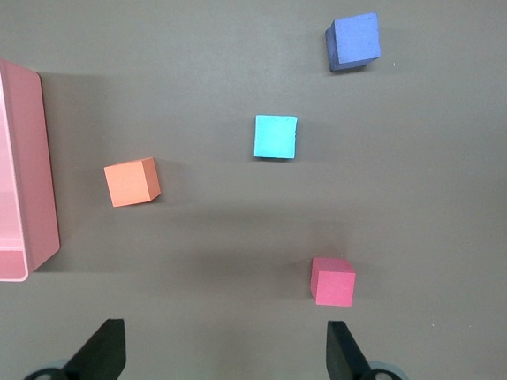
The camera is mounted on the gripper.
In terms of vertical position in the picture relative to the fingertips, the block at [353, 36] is further up.
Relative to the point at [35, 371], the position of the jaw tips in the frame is higher.
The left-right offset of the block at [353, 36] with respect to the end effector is 6.0 inches right.
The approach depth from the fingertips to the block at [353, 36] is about 12.8 inches.
